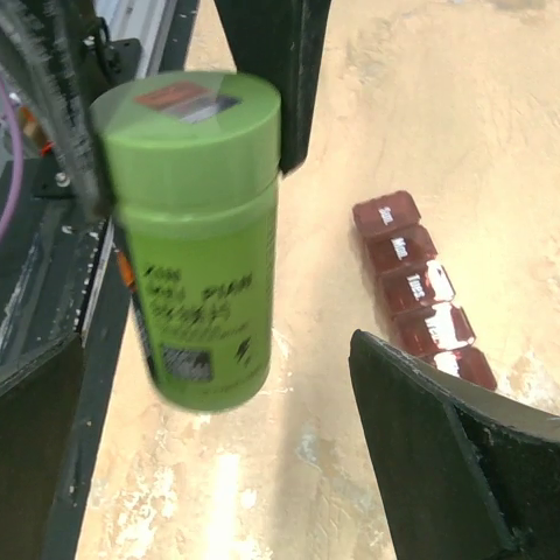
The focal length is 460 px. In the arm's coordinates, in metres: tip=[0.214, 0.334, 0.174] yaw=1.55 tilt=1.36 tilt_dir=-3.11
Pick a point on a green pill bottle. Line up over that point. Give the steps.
Green pill bottle: at (190, 139)
Spot straight below the gripper: (214, 342)
Error right in the picture ~ 0.012 m (as if seen from straight overhead; perspective puts the point's pixel left of the landing spot)
Error up in the picture ~ 0.020 m
Picture right, in the arm's axes = (cos(yaw), sin(yaw)) = (cos(1.55), sin(1.55)) = (0.021, 1.000)
Picture up, in the arm's axes = (-sin(yaw), cos(yaw)) = (-1.000, 0.021)
Move = error right * picture right + error up * picture up = 0.012 * (0.021, 1.000) + 0.020 * (-1.000, 0.021) = (-0.020, 0.012) m
New position = tip + move = (0.214, 0.334) + (-0.020, 0.012) = (0.194, 0.346) m
Length of the move = sqrt((-0.020)**2 + 0.012**2) = 0.023 m
Already lined up (within 0.02 m)? 0.023 >= 0.02, so no
